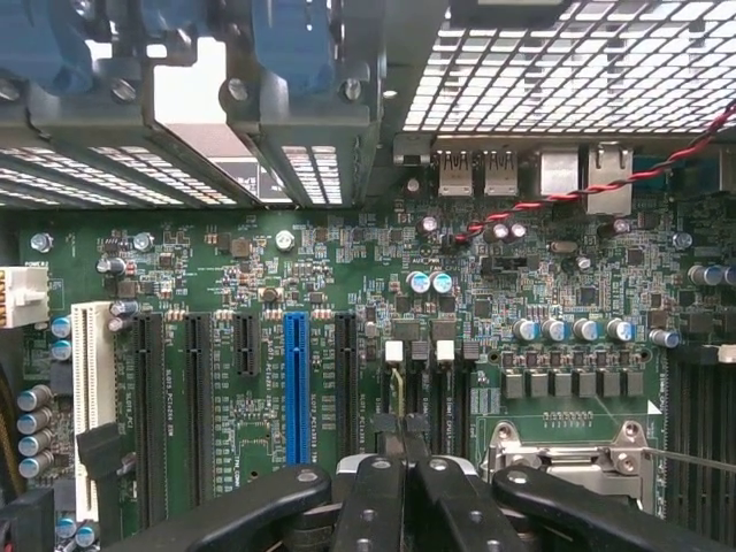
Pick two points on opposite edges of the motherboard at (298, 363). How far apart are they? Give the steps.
Real span ~ 28.1 cm
Endpoints: (24, 376), (672, 347)
Span in pixels = sqrt((672 - 24)**2 + (376 - 347)**2) = 649 px
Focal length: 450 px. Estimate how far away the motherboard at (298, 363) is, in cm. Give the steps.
Depth = focal length * real span / span in pixels = 450 * 28.1 / 649 = 19.5 cm
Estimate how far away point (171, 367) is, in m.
0.192
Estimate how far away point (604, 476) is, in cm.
19.4
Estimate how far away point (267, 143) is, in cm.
9.4
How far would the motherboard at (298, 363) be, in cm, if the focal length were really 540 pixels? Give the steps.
Depth = focal length * real span / span in pixels = 540 * 28.1 / 649 = 23.4 cm
